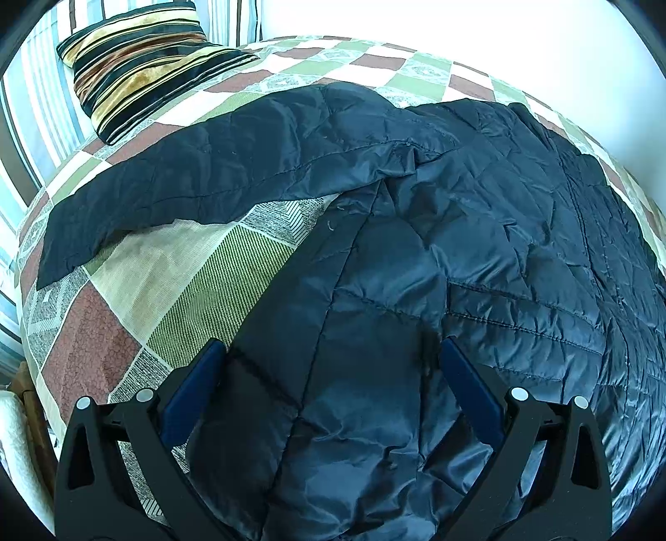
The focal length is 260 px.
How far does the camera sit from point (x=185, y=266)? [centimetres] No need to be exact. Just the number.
15
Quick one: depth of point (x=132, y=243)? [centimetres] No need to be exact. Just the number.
16
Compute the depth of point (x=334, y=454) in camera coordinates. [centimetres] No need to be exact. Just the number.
8
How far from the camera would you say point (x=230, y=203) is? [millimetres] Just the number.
171
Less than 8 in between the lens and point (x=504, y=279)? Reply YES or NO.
YES
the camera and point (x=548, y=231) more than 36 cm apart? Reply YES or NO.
NO
